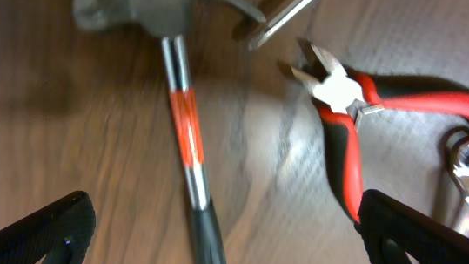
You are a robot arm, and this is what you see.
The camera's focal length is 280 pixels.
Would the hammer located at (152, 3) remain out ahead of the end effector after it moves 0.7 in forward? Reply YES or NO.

YES

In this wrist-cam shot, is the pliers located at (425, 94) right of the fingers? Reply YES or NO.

YES

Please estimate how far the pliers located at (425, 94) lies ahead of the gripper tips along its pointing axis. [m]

Around 0.05 m to go.

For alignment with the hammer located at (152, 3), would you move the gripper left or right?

Left, judging by the image.

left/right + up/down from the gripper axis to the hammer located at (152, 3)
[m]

The gripper should go 0.03 m left and 0.06 m up.

